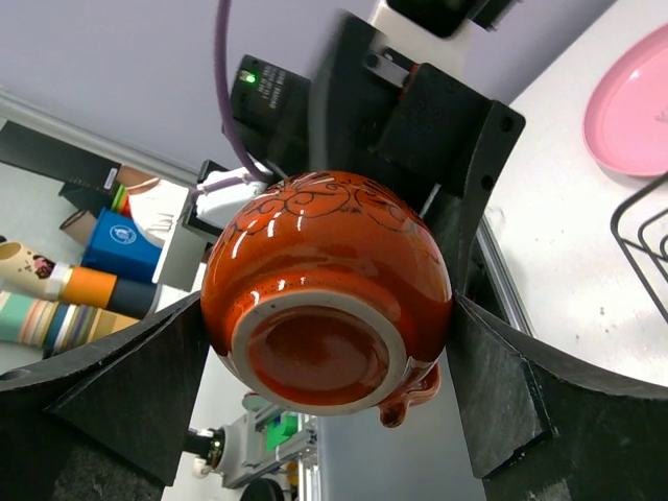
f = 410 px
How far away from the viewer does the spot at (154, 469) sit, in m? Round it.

0.10 m

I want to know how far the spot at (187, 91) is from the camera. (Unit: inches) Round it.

26 in

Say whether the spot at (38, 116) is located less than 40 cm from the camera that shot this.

No

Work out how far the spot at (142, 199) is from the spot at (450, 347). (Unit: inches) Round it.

63 in

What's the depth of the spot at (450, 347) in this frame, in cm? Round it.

14 cm

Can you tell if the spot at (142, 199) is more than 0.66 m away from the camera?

Yes

